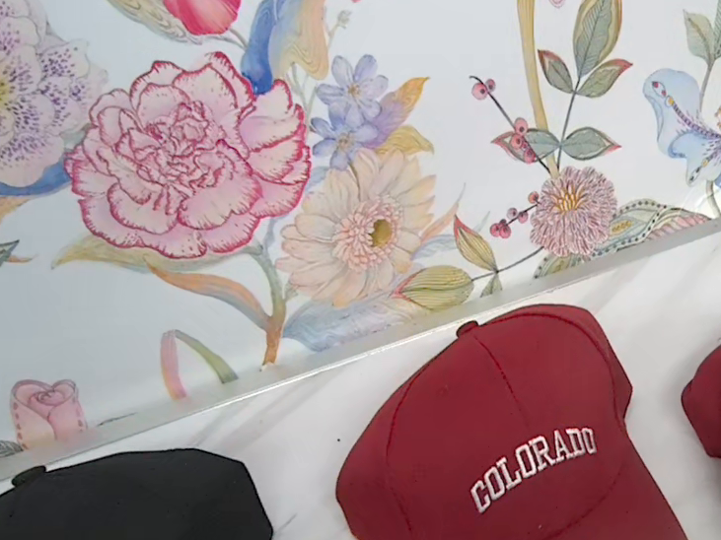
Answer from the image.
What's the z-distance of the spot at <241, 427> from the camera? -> Roughly 20.8 in.
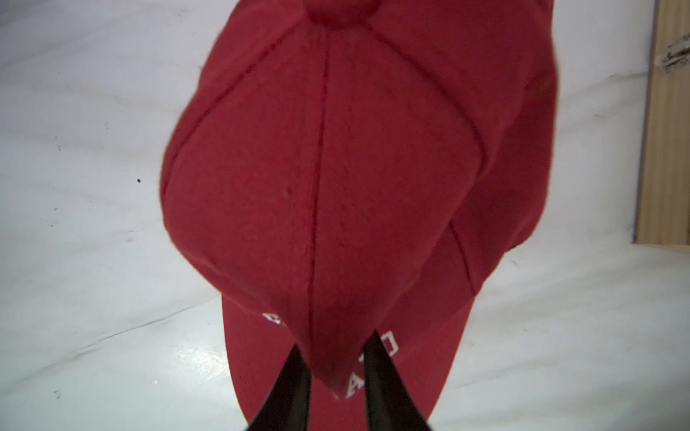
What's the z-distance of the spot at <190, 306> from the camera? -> Roughly 7.6 in.
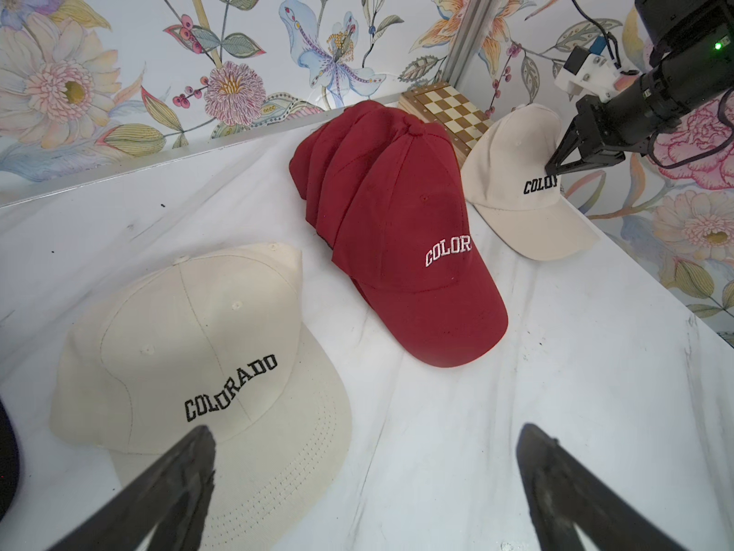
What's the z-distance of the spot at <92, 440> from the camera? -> Roughly 9.6 in.
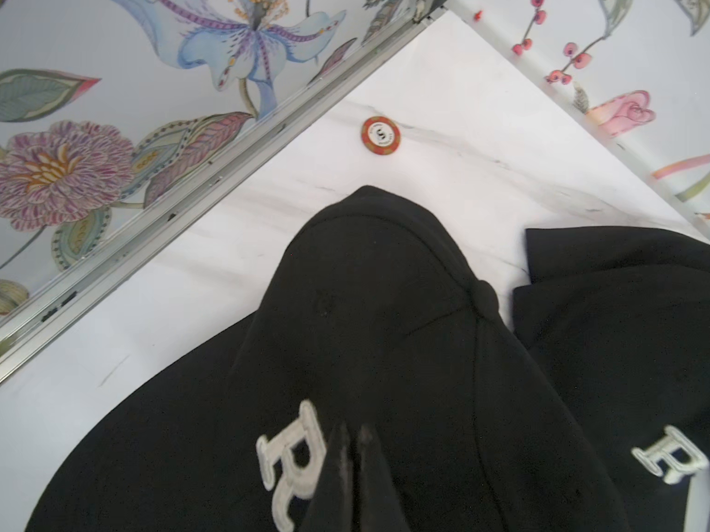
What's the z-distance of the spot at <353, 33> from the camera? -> Roughly 14.4 in.
